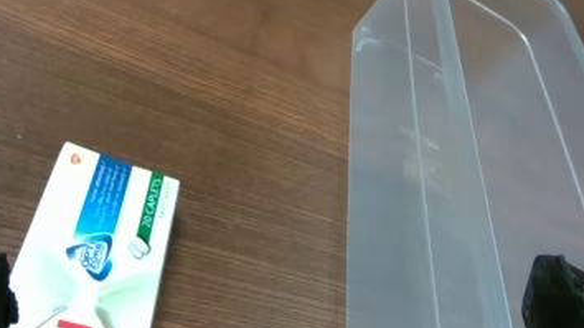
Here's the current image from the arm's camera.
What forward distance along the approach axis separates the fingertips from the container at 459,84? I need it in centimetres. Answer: roughly 15.1 centimetres
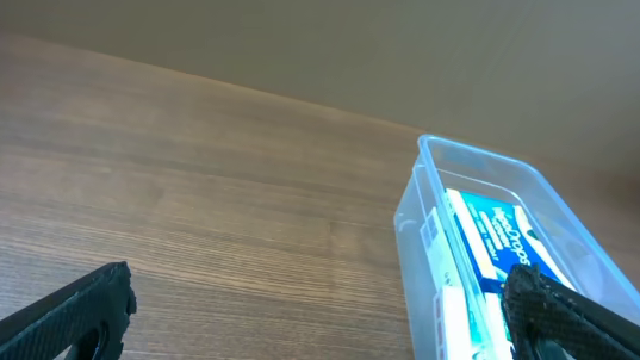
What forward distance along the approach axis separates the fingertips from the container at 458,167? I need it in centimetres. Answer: roughly 27.2 centimetres
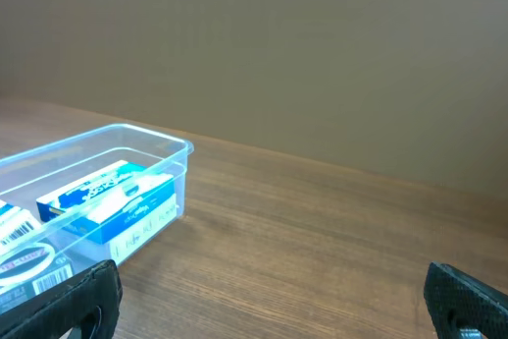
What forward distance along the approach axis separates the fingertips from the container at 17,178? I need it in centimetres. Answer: roughly 21.4 centimetres
